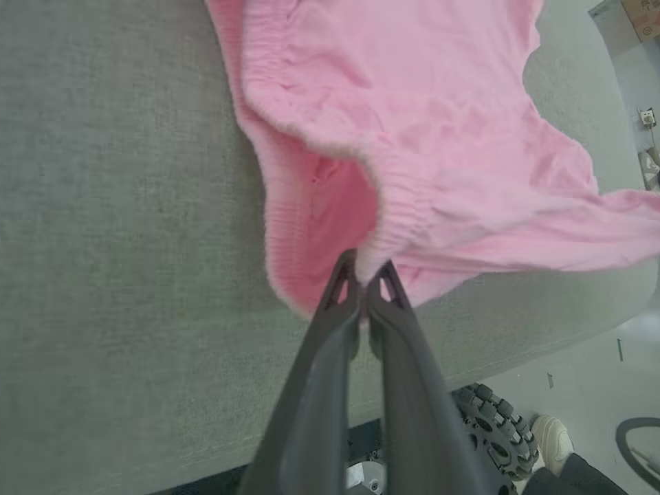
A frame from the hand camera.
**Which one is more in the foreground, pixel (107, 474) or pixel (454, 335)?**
pixel (107, 474)

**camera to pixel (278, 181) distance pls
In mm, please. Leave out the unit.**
150

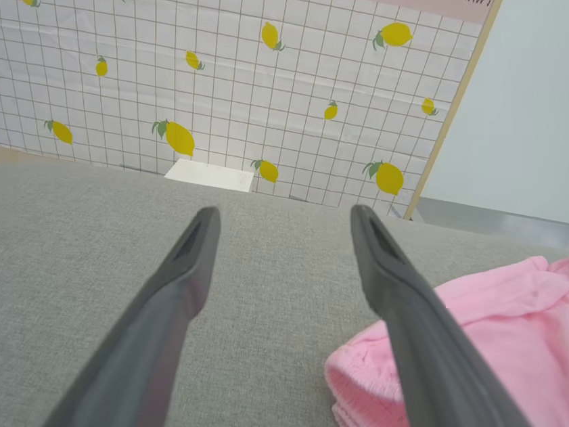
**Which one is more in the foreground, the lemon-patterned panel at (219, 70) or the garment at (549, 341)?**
garment

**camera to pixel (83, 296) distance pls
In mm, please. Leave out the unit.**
242

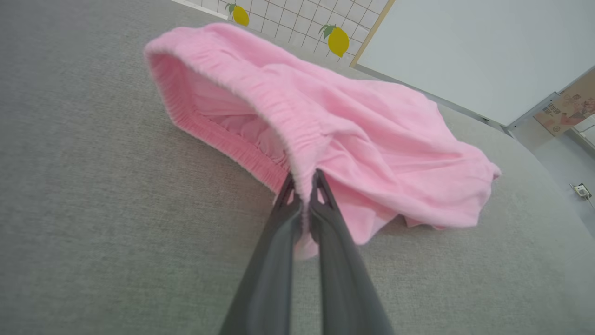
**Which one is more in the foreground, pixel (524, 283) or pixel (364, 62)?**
pixel (524, 283)

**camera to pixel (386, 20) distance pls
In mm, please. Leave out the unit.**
862

